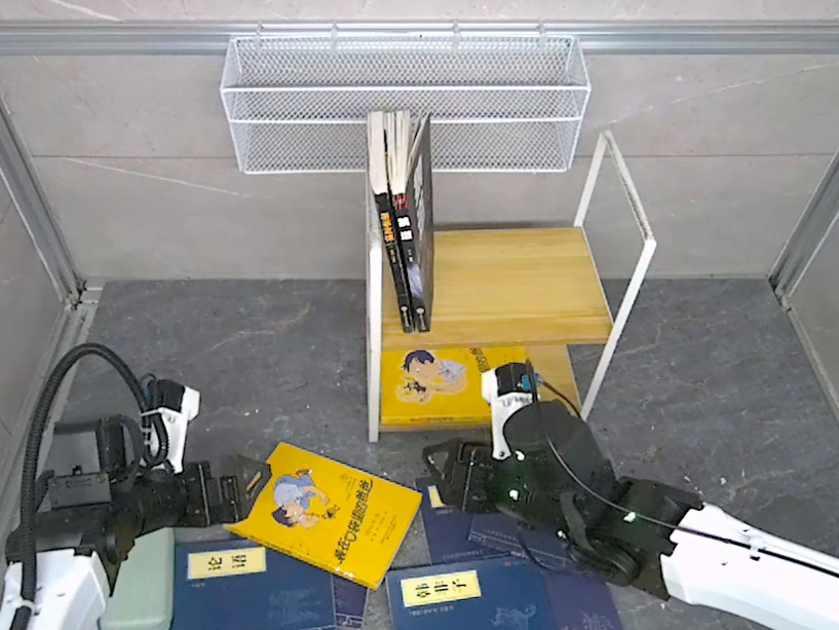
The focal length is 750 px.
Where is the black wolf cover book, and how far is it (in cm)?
(425, 279), 83.9 cm
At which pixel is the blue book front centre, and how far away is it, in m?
(467, 623), 0.867 m
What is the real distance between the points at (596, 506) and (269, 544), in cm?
44.7
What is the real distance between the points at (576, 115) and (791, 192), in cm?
45.7
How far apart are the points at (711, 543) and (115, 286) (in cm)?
100.8
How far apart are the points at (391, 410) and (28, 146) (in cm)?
65.2
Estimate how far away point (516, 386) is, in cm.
71.8
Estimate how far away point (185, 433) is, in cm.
74.8
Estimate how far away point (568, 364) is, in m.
1.089
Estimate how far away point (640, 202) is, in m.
0.812
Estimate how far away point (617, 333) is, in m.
0.880
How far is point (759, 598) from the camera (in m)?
0.519
